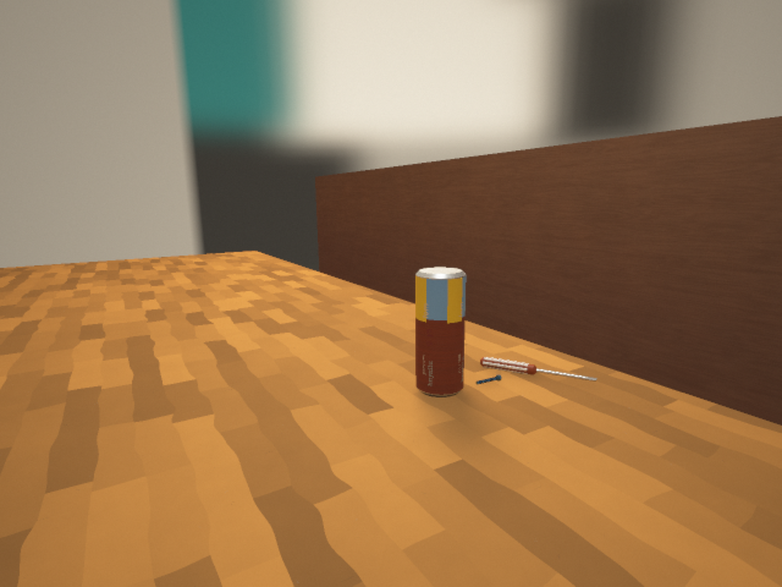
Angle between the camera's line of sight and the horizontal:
12 degrees
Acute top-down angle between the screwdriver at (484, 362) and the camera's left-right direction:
28 degrees
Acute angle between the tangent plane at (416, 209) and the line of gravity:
0 degrees
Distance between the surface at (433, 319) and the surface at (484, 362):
136 millimeters
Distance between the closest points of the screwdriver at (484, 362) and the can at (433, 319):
59 millimeters
